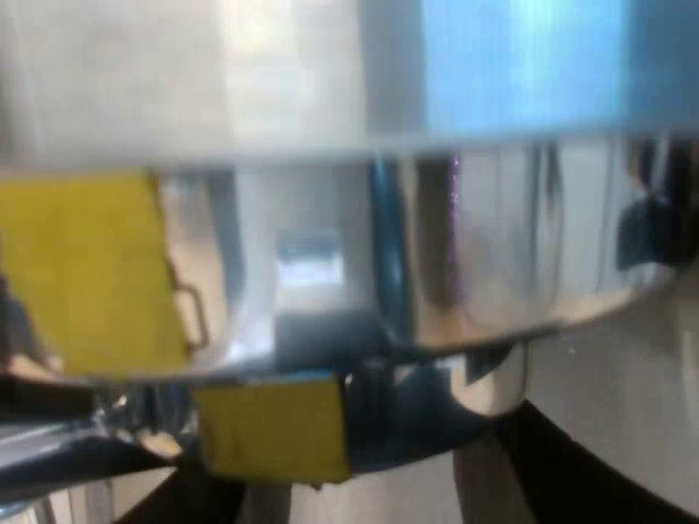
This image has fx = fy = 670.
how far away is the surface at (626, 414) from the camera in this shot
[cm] It's roughly 16.2 centimeters from the lens.
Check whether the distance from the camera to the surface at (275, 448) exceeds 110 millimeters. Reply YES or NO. NO.
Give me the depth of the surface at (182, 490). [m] About 0.074 meters from the camera.
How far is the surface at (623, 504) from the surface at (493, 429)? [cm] The distance is about 1.9 centimeters.
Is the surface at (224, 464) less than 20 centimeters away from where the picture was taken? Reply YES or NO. YES.
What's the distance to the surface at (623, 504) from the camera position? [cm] Its depth is about 6.8 centimeters.
